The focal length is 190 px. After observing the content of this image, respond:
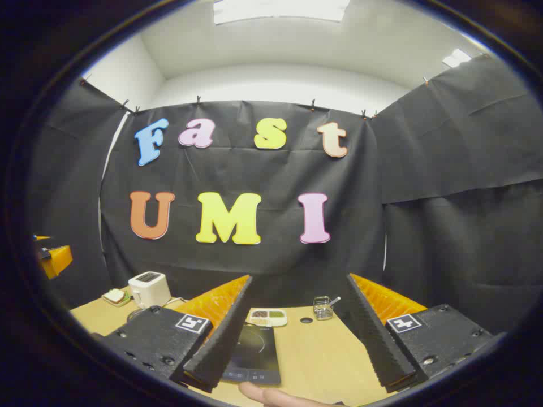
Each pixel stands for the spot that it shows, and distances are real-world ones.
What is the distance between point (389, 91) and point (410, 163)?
1.66m

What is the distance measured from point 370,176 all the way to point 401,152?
268 mm

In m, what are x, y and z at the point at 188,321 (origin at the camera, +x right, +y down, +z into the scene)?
(-0.048, 0.069, 0.069)

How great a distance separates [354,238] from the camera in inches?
36.70

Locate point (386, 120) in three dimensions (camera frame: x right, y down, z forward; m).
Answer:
(0.724, -0.635, 0.894)

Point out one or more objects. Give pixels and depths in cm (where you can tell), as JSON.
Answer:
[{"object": "small dish", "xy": [267, 317], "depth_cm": 65.7}, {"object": "wire holder", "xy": [322, 308]}]

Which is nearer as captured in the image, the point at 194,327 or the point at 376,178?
the point at 194,327

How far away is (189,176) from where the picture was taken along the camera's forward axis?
1004 mm

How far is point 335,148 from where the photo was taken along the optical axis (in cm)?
103.5

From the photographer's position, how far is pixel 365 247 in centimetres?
90.6

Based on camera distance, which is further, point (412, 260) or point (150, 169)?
point (150, 169)

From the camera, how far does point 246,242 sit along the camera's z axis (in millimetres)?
952

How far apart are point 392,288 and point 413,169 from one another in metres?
0.76

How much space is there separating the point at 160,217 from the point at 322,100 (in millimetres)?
1432

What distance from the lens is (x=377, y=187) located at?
966 mm

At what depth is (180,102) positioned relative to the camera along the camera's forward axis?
3.713ft

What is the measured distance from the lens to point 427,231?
0.60m

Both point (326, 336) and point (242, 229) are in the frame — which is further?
point (242, 229)
